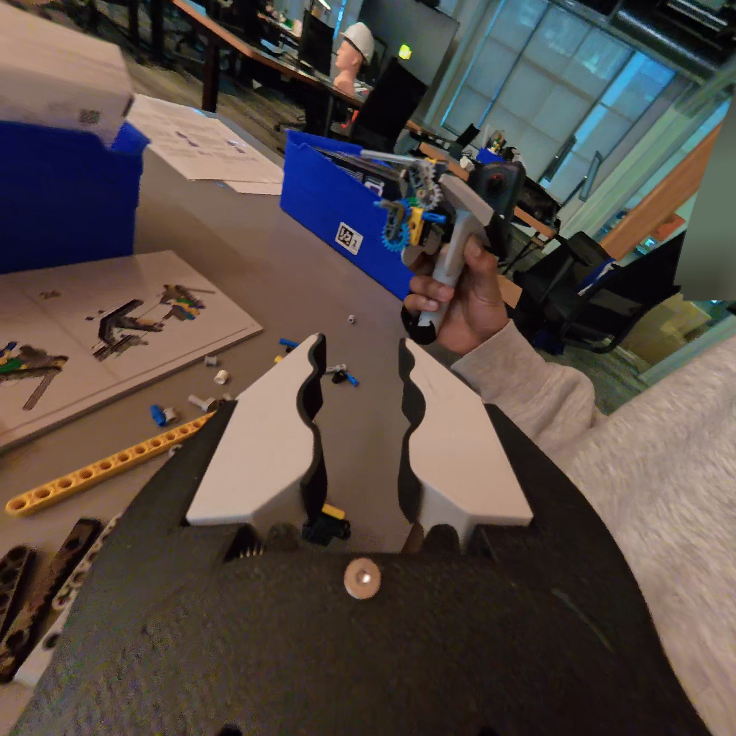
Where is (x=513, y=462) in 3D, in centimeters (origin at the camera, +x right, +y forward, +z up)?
(3.5, 7.5, -2.3)

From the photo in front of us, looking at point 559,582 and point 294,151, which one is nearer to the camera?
point 559,582

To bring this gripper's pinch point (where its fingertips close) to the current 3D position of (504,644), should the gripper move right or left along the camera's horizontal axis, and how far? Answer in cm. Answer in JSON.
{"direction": "right", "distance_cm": 1.9}

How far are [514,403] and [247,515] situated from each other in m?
0.317

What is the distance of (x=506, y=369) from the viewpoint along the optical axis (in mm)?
323

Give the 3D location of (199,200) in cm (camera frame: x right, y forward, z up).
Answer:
(-21.6, 39.6, 21.4)

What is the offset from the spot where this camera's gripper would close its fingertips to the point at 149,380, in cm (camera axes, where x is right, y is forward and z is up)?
(-14.7, 5.5, -2.3)

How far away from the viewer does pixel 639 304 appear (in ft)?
5.040

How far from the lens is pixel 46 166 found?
0.188 meters

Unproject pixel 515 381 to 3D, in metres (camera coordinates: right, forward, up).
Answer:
(0.155, 0.324, -0.014)

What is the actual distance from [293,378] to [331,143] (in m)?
0.543

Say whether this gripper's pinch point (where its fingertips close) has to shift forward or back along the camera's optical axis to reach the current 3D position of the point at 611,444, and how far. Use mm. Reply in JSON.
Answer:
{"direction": "forward", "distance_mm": 86}

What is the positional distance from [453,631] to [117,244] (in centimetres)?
33.9

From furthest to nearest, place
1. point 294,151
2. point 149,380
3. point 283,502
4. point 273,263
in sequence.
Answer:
1. point 294,151
2. point 273,263
3. point 149,380
4. point 283,502

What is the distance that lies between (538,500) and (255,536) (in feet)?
0.197

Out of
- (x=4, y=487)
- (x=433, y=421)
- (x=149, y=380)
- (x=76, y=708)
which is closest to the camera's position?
(x=76, y=708)

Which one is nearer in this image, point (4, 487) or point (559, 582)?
point (559, 582)

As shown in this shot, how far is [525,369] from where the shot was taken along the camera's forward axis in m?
0.324

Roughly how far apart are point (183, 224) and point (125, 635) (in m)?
0.400

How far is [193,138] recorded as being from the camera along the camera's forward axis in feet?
1.696

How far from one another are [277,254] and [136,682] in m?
0.408

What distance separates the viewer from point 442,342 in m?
0.337

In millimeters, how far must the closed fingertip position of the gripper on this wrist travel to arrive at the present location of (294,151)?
403

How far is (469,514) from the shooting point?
2.50 inches

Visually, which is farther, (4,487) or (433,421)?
(4,487)

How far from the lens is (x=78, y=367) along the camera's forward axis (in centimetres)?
19.3

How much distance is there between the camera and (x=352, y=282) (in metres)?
0.431
